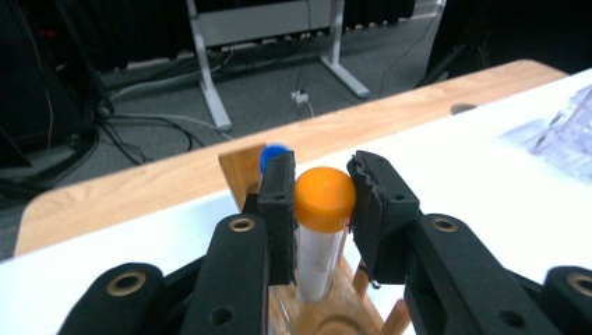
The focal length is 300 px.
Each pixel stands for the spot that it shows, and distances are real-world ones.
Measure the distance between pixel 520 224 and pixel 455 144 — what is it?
11.4 centimetres

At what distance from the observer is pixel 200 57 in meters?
1.462

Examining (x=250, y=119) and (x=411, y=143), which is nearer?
(x=411, y=143)

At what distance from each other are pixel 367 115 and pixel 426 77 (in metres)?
1.215

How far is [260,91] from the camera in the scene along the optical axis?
1.648m

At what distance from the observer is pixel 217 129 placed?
4.534ft

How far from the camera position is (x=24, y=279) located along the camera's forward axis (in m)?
0.239

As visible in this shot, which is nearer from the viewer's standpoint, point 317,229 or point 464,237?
point 464,237

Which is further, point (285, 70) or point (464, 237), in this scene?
point (285, 70)

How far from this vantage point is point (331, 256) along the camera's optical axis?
0.324 feet

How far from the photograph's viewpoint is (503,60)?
129.5 cm

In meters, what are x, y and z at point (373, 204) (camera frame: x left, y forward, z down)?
(-0.020, 0.078, 0.009)

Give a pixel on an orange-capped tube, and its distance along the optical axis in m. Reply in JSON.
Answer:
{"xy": [320, 236], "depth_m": 0.089}

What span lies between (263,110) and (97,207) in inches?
48.74

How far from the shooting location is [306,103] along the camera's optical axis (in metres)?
1.546

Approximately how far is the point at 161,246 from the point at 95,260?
0.172ft

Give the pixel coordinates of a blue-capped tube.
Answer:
(271, 154)

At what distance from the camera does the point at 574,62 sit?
102.0 centimetres

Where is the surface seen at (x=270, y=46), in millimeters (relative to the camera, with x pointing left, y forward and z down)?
(176, 2059, -826)
